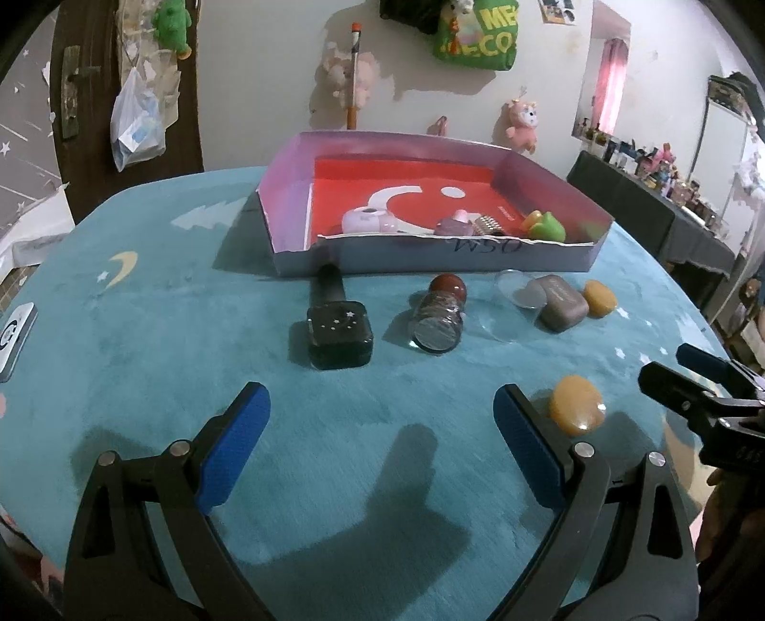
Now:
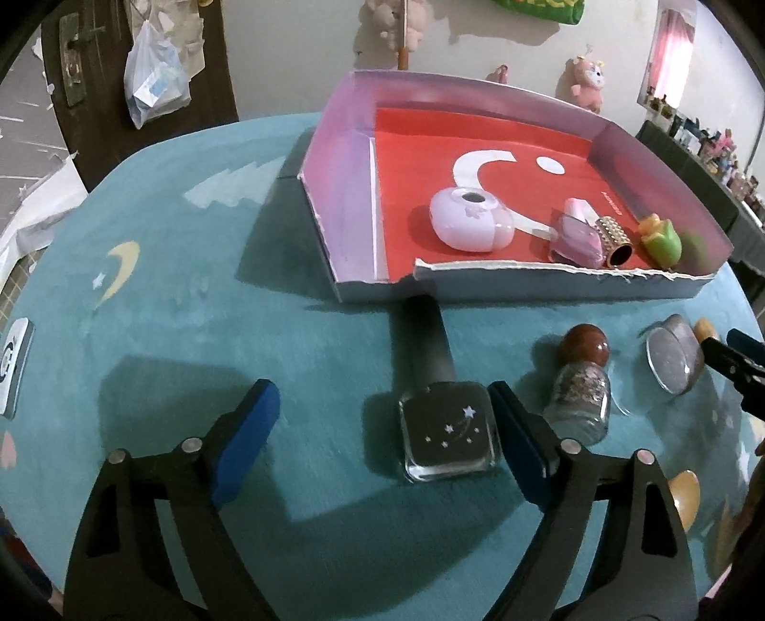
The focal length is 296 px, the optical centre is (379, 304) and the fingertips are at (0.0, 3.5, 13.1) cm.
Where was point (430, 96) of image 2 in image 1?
[362, 148]
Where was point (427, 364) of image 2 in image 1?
[328, 297]
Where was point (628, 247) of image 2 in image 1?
[502, 233]
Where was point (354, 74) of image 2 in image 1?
[299, 135]
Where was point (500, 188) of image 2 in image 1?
[402, 210]
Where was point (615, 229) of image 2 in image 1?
[491, 222]
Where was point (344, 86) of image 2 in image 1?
[290, 144]
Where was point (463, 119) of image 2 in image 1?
[387, 164]
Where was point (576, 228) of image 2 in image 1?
[452, 224]
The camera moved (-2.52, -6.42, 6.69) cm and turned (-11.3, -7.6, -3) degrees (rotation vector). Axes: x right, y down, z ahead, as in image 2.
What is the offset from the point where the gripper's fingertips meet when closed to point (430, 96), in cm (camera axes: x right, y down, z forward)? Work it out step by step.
Match in image 1: (362, 148)
Lens distortion: too large to triangulate
Depth ~ 23.3 cm
Right of the camera ~ 4.9 cm
Down from the camera ~ -20.3 cm
From the fingertips = (right, down, depth) - fingertips = (4.9, -20.3, 23.3) - (0.0, 3.5, 13.1) = (4.9, -23.8, 10.2) cm
Between the fingers? no
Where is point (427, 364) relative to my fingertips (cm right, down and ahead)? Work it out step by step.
Match in image 1: (328, 297)
Lens distortion: small
Without the rotation = (328, 297) rotated by (11.3, 7.6, 3) degrees = (369, 236)
Disparity in y = 236 - 364 = -128 px
Pixels from centre = 236 - 304 = -68 px
Depth = (focal length * move down - pixels from centre * move ahead) / disparity = (296 * (-6.42) - (-68) * 6.69) / (-128) = (-1900.32 - (-454.92)) / (-128) = -1445.4 / (-128) = 11.3 cm
Right of the camera ~ 1.9 cm
Down from the camera ~ 2.4 cm
From the fingertips = (right, down, depth) - fingertips = (1.9, 2.4, 11.3) - (0.0, 3.5, 13.1) = (1.9, -1.1, -1.8) cm
Between the fingers? maybe
